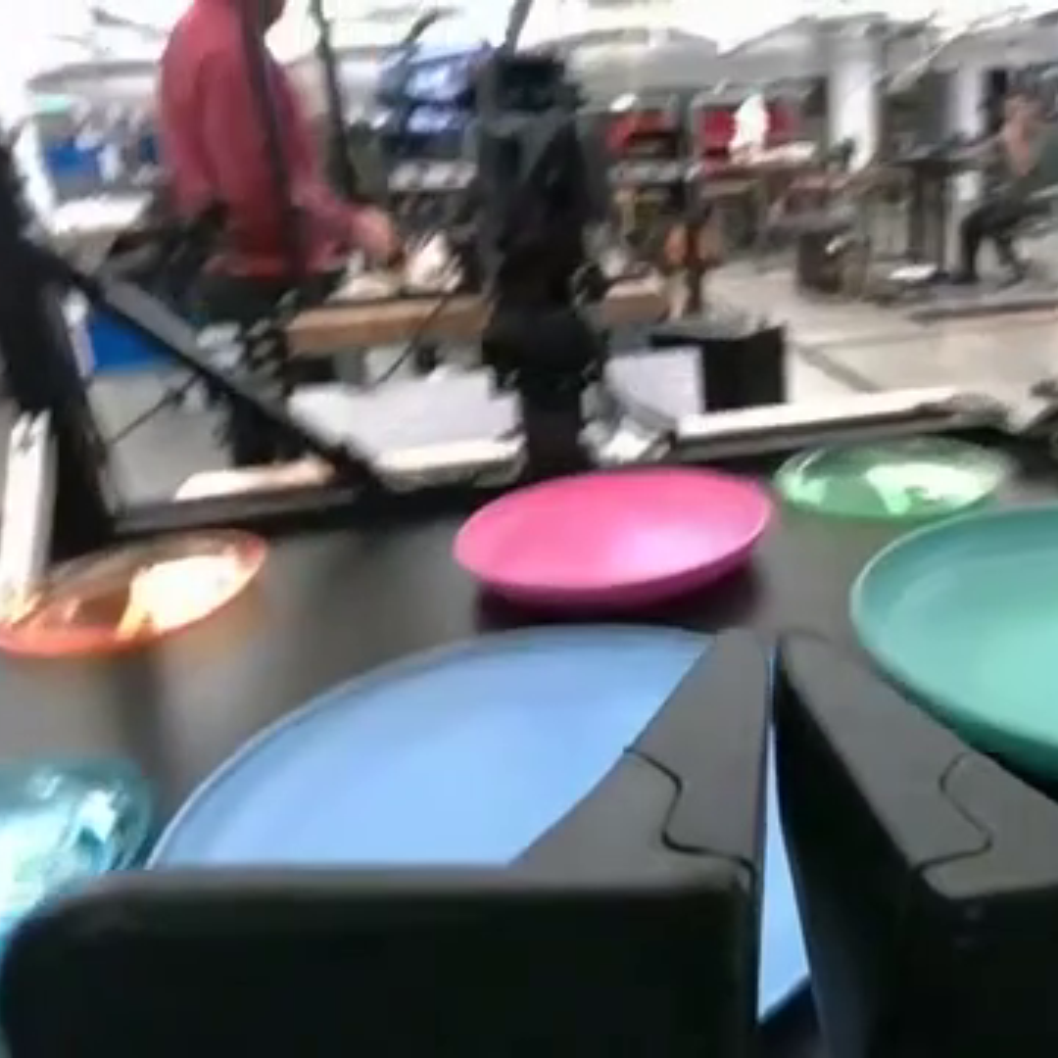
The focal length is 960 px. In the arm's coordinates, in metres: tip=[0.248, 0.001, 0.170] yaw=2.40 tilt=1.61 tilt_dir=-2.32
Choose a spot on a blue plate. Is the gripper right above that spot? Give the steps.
Blue plate: pixel (465, 771)
Where the gripper would land: below the picture
Offset right in the picture ≈ -0.110 m
Offset up in the picture ≈ 0.257 m
Picture right, in the arm's axes = (cos(yaw), sin(yaw)) = (cos(2.40), sin(2.40)) = (-0.737, 0.675)
Picture up, in the arm's axes = (-sin(yaw), cos(yaw)) = (-0.675, -0.737)
Move = offset right * picture right + offset up * picture up = -0.110 * (-0.737, 0.675) + 0.257 * (-0.675, -0.737) = (-0.092, -0.264) m
Goal = tip + move = (0.248, 0.001) + (-0.092, -0.264) = (0.156, -0.263) m
Length of the move = sqrt((-0.092)^2 + (-0.264)^2) = 0.280 m
Lined up (within 0.02 m)? 0.280 >= 0.02, so no
